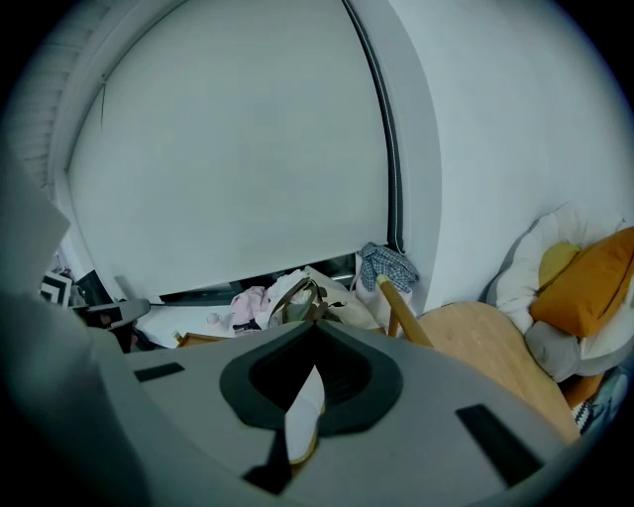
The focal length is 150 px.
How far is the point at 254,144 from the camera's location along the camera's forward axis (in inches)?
18.78

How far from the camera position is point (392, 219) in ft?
2.11

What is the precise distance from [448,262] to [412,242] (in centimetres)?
16.5

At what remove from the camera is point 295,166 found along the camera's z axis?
53.2cm

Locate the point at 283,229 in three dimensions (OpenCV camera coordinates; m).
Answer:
(-0.151, -0.094, 0.648)

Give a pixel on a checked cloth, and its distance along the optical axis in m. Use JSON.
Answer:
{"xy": [385, 264], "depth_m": 0.555}

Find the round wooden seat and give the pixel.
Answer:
(485, 342)

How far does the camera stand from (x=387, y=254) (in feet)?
1.85

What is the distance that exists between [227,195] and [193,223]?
236mm

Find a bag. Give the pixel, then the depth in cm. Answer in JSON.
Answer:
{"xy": [296, 297], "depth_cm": 60.9}

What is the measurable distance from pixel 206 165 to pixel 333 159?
0.53m

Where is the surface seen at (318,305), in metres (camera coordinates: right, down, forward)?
(0.002, 0.196, 0.512)

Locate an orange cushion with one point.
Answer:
(589, 282)

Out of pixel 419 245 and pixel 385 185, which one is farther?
pixel 385 185

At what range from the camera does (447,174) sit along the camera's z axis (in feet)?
1.00

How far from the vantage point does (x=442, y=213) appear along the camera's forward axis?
352 mm

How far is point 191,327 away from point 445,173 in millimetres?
1503

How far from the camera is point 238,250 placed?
0.67m

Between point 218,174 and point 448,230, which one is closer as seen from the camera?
point 448,230

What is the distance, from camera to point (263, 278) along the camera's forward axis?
3.147 ft
